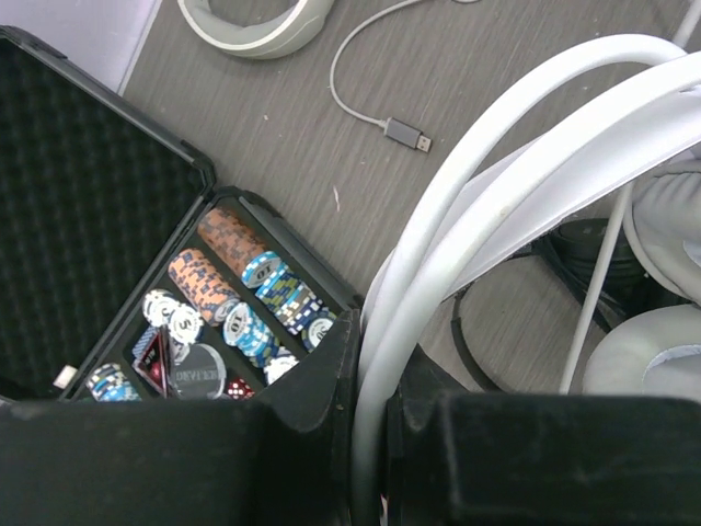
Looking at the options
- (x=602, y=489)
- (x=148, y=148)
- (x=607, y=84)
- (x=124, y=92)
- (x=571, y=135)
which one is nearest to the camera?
(x=602, y=489)

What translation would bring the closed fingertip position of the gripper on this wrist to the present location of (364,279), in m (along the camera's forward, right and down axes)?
(0.292, 0.007, -0.003)

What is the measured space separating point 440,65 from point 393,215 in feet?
0.466

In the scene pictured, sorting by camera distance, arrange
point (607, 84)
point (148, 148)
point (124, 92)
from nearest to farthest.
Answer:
1. point (607, 84)
2. point (148, 148)
3. point (124, 92)

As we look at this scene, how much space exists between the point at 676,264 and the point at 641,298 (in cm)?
14.9

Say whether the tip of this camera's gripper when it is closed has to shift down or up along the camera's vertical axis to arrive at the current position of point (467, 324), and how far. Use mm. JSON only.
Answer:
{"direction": "down", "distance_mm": 34}

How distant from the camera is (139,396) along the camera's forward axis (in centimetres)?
49.4

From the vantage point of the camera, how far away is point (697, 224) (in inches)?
5.94

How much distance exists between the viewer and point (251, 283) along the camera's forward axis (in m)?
0.421

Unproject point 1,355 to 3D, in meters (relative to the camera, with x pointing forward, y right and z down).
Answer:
(0.514, -0.366, 0.098)

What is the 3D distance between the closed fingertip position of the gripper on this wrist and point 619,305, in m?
0.250

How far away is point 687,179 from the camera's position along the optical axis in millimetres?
153

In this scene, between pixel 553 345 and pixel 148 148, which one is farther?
pixel 148 148

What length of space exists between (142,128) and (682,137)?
0.432 meters

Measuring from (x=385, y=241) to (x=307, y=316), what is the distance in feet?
0.333

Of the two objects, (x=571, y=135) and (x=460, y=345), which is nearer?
(x=571, y=135)

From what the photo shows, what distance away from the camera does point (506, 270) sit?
390mm

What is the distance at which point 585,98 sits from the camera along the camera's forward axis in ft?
1.222

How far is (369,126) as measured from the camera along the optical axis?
45.0 centimetres

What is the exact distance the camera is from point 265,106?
50.1cm

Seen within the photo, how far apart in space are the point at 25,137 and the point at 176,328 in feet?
0.710

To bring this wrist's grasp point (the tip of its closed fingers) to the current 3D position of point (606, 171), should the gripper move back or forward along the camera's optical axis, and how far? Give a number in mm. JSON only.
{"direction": "back", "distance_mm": 52}

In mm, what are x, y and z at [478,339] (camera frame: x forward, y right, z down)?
(396, 109, 65)

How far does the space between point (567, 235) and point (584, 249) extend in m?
0.018

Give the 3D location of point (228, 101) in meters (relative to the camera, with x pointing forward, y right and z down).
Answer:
(0.522, -0.132, -0.176)

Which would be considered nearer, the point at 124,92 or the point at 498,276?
the point at 498,276

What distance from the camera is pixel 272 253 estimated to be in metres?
0.422
